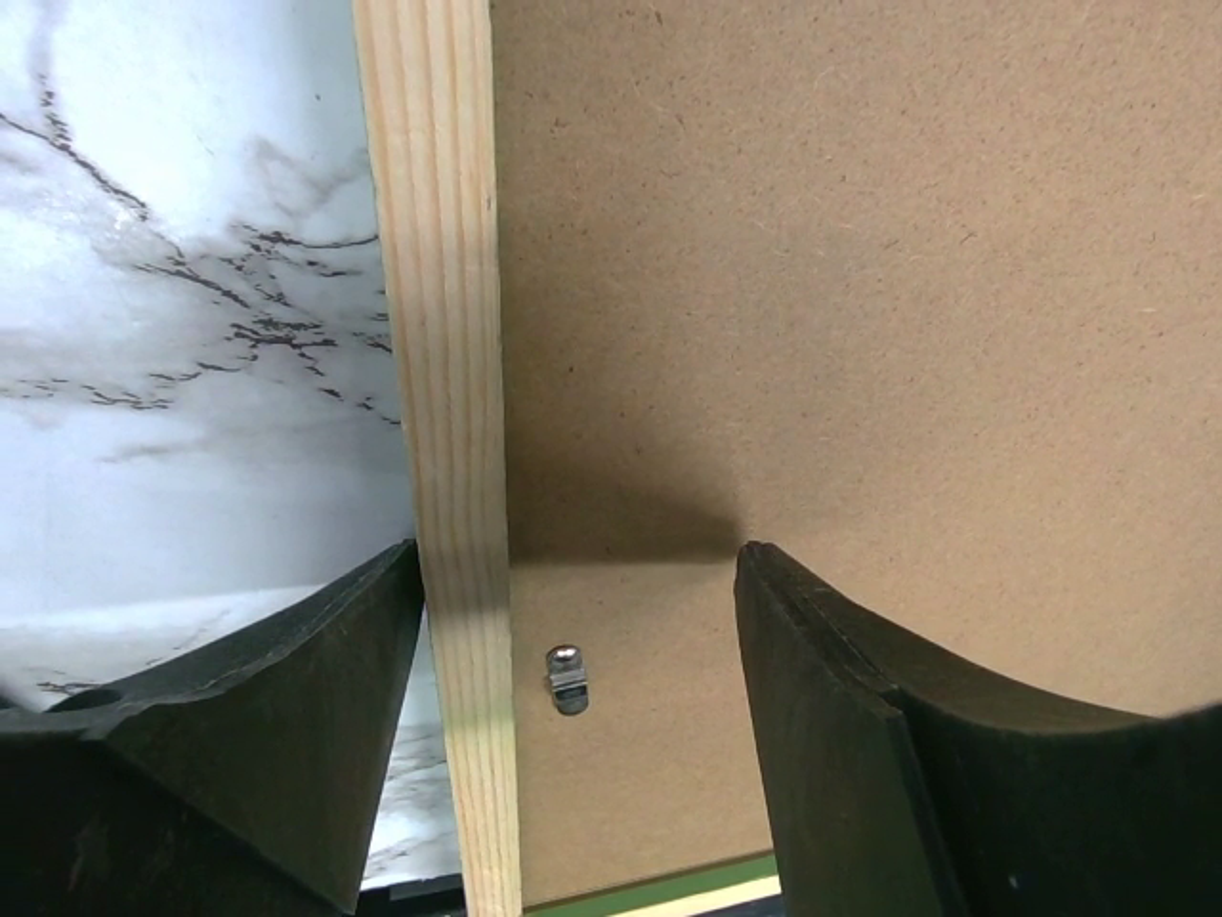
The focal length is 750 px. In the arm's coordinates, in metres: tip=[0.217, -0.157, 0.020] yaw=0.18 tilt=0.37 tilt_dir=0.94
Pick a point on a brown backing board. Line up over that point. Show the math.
Brown backing board: at (860, 287)
Spot straight below the gripper: (580, 551)
Error right in the picture ≈ 0.053 m
Error up in the picture ≈ 0.051 m
Picture right, in the arm's axes = (cos(yaw), sin(yaw)) = (cos(0.18), sin(0.18)) = (0.984, 0.179)
Picture up, in the arm's axes = (-sin(yaw), cos(yaw)) = (-0.179, 0.984)
Move = error right × picture right + error up × picture up = 0.053 × (0.984, 0.179) + 0.051 × (-0.179, 0.984) = (0.043, 0.060) m
New position = tip + move = (0.217, -0.157) + (0.043, 0.060) = (0.260, -0.097) m
Distance to move = √(0.043² + 0.060²) = 0.074 m
Lined up to begin with (within 0.02 m)? 0.074 ≥ 0.02, so no
